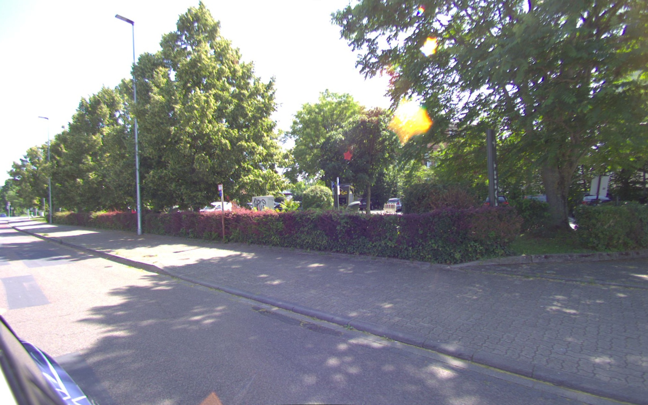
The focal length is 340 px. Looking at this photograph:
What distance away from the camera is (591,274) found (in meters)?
5.69

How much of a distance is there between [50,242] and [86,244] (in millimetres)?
4455

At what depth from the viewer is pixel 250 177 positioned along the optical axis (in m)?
15.7

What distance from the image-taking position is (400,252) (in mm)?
7545

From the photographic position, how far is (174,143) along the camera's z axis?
16.5 metres

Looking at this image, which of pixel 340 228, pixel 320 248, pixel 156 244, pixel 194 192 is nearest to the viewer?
pixel 340 228

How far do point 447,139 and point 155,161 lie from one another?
520 inches

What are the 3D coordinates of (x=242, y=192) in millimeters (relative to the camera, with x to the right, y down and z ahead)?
(-3601, -395, 15771)

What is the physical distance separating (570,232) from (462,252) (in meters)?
4.99

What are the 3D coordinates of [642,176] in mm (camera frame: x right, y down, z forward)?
(17955, -1342, 18685)

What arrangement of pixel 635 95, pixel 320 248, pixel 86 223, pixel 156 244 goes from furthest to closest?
pixel 86 223 > pixel 156 244 > pixel 320 248 > pixel 635 95

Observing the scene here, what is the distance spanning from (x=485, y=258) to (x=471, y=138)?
7.33 m

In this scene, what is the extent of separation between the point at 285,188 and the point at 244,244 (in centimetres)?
924

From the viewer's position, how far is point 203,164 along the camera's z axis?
47.2ft

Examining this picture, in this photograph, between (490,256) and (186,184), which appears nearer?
(490,256)

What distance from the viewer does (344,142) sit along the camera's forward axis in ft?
78.1

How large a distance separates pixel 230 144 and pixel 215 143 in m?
4.25

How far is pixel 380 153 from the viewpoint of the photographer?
24.6 metres

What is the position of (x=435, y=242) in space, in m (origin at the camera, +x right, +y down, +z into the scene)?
(2.43, 0.84, 7.00)

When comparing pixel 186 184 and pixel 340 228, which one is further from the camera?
pixel 186 184

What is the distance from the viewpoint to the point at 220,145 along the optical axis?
1483cm

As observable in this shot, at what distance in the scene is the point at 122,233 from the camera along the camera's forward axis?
701 inches
